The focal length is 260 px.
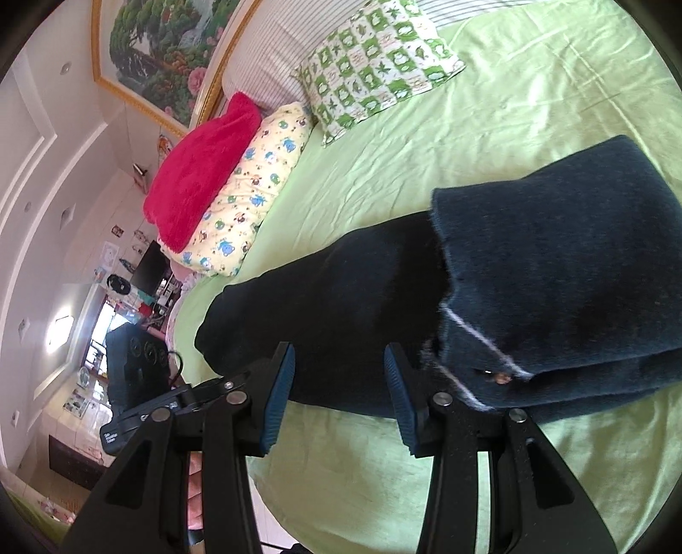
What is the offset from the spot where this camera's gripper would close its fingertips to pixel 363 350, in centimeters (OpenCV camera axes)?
(1.5, 1.1, 4.4)

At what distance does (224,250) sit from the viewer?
52.6 centimetres

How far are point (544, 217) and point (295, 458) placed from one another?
23.9cm

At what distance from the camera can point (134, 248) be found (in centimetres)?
222.0

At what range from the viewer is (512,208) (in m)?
0.102

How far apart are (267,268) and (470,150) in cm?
35.4

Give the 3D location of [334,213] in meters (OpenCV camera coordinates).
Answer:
(-0.006, -0.092, 0.349)

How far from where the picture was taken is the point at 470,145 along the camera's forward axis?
213mm

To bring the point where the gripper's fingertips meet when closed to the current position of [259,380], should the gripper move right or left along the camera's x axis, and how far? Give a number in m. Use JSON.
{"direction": "left", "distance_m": 0.030}

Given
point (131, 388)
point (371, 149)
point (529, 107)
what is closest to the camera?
point (131, 388)

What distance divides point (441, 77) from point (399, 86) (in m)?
0.076

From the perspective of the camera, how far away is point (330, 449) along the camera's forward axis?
0.165 metres

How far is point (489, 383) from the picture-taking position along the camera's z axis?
3.93 inches

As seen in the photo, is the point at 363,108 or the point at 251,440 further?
the point at 363,108

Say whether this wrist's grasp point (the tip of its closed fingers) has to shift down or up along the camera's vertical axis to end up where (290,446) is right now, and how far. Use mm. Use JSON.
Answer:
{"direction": "down", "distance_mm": 107}

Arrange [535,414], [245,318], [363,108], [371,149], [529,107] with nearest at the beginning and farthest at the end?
[535,414] → [529,107] → [245,318] → [371,149] → [363,108]

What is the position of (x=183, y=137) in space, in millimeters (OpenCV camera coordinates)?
(-914, -846, 1173)

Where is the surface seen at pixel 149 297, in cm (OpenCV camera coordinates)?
(-205.2, 17.8, 230.0)

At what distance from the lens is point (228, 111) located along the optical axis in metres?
0.566

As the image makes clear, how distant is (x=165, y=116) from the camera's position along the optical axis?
1041 mm

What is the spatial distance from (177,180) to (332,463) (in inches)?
25.49

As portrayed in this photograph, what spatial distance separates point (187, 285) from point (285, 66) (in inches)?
26.15

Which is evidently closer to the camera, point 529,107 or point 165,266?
point 529,107

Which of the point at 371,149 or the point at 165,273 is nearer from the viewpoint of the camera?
the point at 371,149

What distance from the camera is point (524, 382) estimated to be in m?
0.089

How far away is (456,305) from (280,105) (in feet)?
2.359

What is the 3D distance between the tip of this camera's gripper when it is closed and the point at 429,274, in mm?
77
